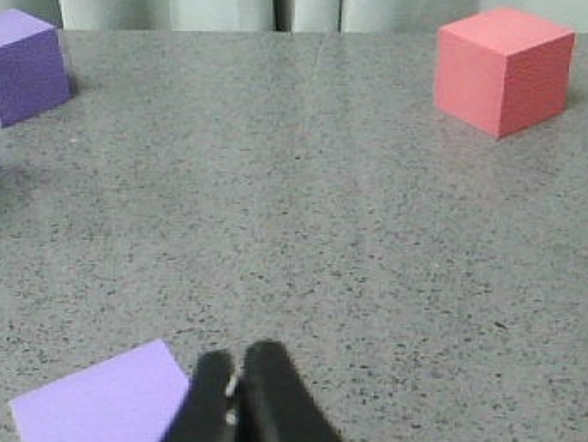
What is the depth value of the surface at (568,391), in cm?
38.4 centimeters

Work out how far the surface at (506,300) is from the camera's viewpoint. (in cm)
43.2 centimeters

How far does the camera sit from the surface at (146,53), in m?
0.697 meters

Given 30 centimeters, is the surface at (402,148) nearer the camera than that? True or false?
false

